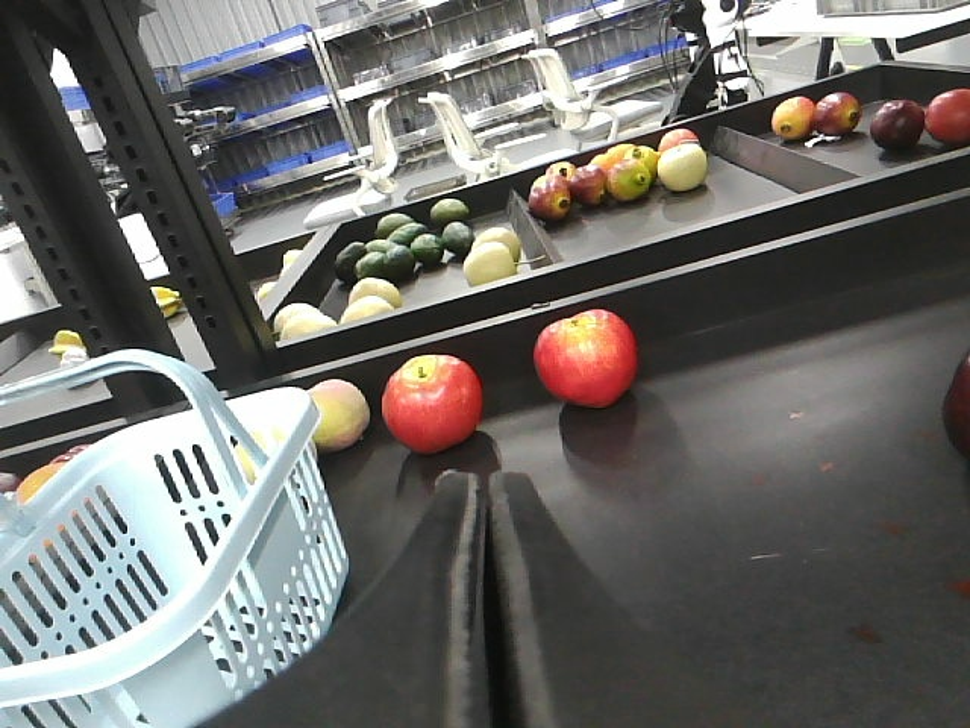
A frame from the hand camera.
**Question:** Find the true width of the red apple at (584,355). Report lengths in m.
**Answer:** 0.10

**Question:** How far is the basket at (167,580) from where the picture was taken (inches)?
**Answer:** 24

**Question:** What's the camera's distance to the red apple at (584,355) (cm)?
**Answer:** 68

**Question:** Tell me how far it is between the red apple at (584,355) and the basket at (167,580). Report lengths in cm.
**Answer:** 40

